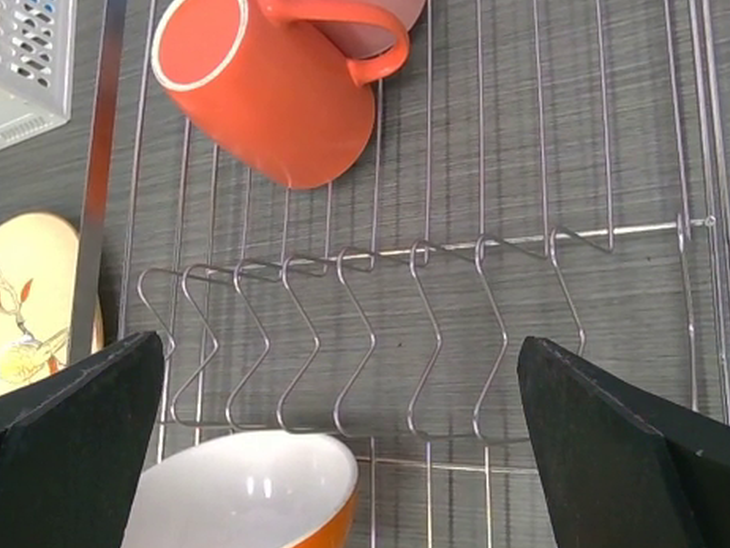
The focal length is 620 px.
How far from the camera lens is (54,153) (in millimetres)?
520

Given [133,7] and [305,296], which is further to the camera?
[133,7]

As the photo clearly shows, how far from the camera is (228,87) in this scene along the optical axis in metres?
0.27

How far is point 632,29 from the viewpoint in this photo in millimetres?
322

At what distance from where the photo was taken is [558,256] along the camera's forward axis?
12.52 inches

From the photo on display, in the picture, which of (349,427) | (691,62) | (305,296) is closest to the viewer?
(691,62)

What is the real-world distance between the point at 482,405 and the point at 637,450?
236 millimetres

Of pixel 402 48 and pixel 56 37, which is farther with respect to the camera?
pixel 56 37

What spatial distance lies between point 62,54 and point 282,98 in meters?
0.34

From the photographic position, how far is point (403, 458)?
33.3cm

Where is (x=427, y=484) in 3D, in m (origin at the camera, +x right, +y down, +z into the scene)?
(0.032, 0.110, 0.324)

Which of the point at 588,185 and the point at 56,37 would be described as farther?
the point at 56,37

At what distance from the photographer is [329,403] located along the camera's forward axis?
359 mm

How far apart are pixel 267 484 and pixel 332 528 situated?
71 millimetres

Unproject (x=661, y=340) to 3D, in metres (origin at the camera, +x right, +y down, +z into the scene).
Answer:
(0.137, 0.031, 0.289)

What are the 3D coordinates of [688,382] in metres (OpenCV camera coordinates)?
(0.146, 0.049, 0.281)

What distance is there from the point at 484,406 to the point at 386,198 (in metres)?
0.13

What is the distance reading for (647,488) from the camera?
86 millimetres

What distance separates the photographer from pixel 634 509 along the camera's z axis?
9.0 cm

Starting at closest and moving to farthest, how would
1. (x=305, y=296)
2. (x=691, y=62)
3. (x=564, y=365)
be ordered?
(x=564, y=365), (x=691, y=62), (x=305, y=296)

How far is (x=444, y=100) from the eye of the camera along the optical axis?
1.191 feet

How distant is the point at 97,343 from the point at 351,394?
19.5cm

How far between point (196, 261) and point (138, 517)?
0.19 m
